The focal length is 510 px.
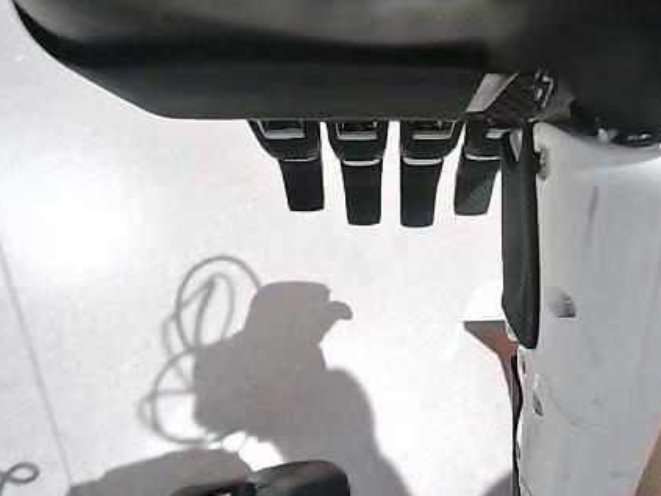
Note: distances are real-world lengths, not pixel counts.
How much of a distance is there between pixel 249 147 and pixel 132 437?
349mm

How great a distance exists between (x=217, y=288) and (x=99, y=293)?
0.120 m

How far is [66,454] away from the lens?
526 mm

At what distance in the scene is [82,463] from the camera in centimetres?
52.4

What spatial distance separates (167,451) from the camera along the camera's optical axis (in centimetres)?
53.2

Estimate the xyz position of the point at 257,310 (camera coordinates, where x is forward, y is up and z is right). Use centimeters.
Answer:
(58.3, -7.1, -8.1)

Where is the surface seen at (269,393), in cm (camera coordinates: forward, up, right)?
(55.5, -15.7, -6.4)

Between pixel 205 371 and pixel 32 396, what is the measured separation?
16.3 centimetres

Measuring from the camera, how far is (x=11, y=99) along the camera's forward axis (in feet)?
2.105

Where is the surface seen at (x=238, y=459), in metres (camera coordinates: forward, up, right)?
(0.533, -0.217, -0.093)

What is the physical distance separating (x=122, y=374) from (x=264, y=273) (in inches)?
6.97

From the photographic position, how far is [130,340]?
1.844 feet

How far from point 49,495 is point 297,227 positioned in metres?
0.361

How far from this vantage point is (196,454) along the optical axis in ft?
1.745

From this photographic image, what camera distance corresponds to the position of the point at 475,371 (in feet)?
1.897

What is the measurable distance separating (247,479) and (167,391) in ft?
0.402

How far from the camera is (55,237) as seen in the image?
1.942ft

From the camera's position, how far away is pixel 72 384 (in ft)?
1.789
